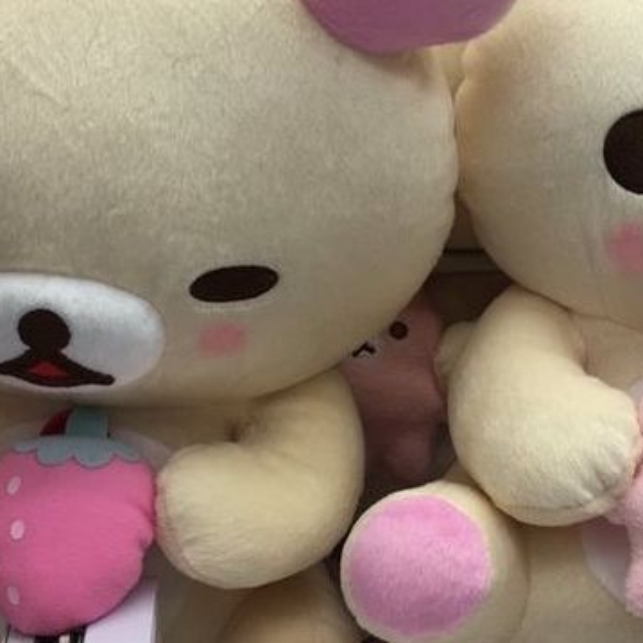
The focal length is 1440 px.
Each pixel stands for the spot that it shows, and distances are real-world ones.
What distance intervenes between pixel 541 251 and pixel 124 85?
10.0 inches

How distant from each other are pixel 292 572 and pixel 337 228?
0.69 feet

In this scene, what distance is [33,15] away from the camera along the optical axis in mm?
671

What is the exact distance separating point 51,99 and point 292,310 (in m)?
0.17

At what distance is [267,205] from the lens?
2.29ft

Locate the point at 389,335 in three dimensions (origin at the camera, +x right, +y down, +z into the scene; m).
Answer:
(0.04, 0.01, 0.95)

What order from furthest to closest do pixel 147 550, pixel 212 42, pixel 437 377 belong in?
1. pixel 437 377
2. pixel 147 550
3. pixel 212 42

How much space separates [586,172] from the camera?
743 mm

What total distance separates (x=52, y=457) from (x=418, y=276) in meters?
0.22

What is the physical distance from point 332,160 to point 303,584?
0.31 meters

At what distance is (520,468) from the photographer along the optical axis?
0.74 metres

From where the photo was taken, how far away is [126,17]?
67 cm

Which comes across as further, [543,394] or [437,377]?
[437,377]

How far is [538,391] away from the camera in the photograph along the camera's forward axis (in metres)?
0.75

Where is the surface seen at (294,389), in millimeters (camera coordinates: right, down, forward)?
(-15, 39, 838)

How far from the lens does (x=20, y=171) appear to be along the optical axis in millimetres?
674

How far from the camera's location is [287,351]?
0.77 metres

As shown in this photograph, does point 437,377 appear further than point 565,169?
Yes

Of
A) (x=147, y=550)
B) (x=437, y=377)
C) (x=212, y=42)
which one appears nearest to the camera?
(x=212, y=42)

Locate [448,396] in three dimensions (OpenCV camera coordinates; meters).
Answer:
(0.08, 0.05, 0.90)

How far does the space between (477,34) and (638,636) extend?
342 mm

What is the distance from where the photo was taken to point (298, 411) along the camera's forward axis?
83cm
